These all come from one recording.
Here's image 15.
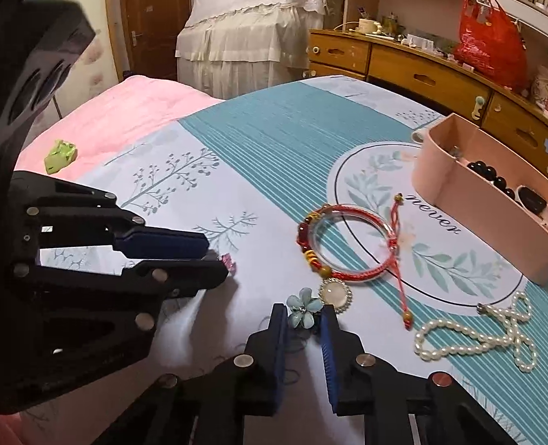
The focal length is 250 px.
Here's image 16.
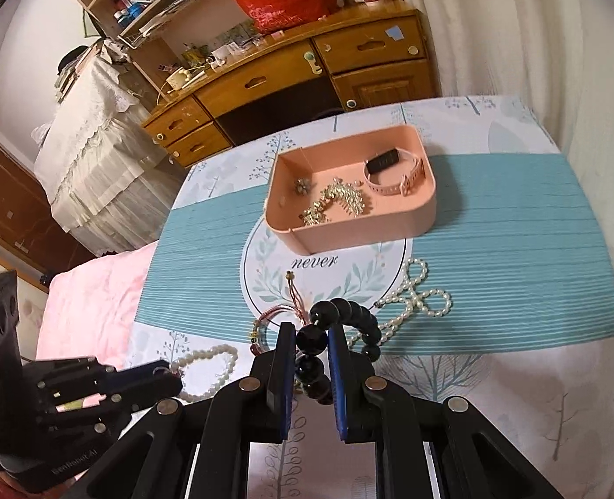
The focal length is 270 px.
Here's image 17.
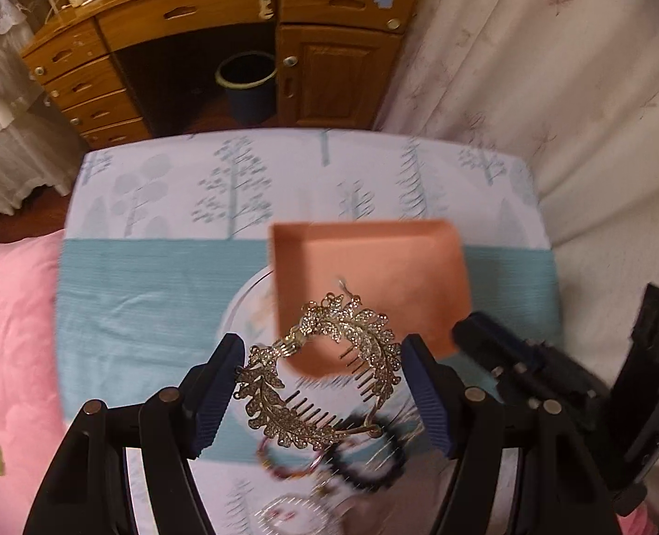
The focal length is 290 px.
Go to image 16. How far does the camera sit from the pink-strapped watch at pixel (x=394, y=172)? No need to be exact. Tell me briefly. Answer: 332 mm from the camera.
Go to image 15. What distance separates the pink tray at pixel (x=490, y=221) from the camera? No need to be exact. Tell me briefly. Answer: Roughly 141 mm from the viewpoint.
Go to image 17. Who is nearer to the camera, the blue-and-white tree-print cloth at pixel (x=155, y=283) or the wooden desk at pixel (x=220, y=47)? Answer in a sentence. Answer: The blue-and-white tree-print cloth is closer to the camera.
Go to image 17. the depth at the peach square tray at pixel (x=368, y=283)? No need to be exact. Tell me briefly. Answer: Roughly 287 mm from the viewpoint.
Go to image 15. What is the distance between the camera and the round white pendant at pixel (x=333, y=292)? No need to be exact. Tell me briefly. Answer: Looks like 139 mm.
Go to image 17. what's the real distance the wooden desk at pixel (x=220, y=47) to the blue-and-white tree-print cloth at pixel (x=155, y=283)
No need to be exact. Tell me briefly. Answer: Looks like 1065 mm.
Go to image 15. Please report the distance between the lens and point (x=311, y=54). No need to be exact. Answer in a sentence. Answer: Point (x=311, y=54) sits about 1254 mm away.
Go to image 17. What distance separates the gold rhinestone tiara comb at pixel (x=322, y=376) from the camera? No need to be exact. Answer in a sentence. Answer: That's 263 mm.
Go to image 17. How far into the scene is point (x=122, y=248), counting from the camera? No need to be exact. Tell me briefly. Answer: Depth: 268 mm.
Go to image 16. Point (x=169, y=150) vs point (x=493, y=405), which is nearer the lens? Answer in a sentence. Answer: Pretty sure it's point (x=493, y=405).
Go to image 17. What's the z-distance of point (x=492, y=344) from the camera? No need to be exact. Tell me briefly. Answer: Close to 148 mm.
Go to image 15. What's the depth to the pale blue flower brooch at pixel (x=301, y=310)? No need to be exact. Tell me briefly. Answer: 122 mm.
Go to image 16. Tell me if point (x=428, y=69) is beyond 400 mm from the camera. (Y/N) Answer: Y
